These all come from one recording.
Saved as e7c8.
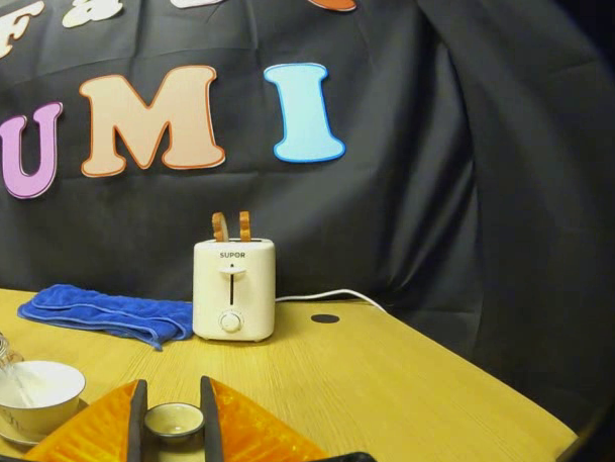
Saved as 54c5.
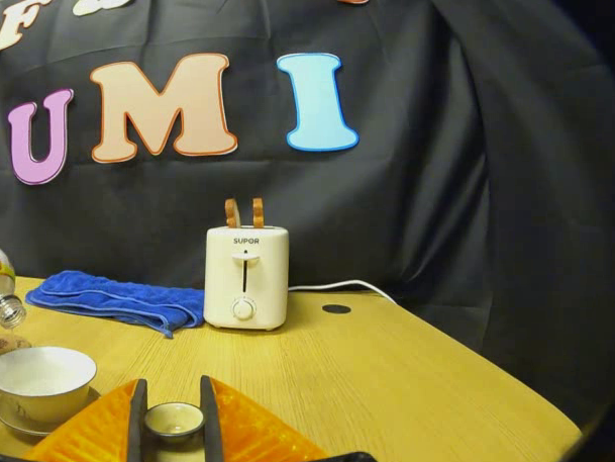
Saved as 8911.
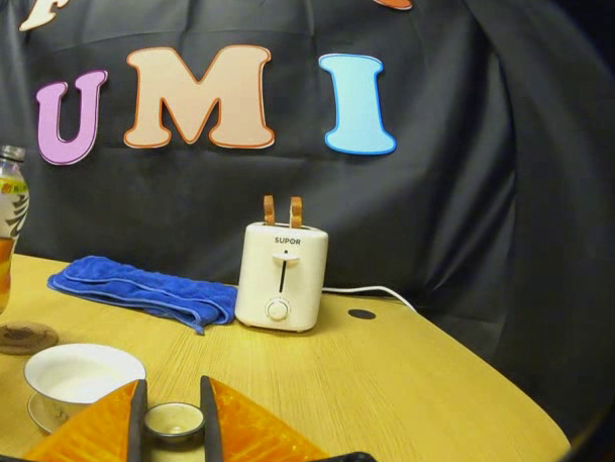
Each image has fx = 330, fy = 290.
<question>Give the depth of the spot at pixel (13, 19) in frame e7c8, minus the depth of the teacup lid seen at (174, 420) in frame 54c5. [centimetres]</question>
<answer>62.8 cm</answer>
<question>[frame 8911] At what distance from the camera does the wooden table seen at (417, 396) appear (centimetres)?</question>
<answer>about 31.8 cm</answer>
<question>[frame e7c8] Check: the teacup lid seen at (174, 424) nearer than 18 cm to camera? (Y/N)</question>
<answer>Y</answer>
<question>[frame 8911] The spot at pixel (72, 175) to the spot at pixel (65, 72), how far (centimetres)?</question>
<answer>about 45.0 cm</answer>
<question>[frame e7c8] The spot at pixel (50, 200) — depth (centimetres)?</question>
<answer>about 71.5 cm</answer>
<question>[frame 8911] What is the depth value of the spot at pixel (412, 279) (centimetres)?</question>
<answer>about 74.9 cm</answer>
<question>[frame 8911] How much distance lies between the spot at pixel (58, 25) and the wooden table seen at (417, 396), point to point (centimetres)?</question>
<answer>about 159.2 cm</answer>
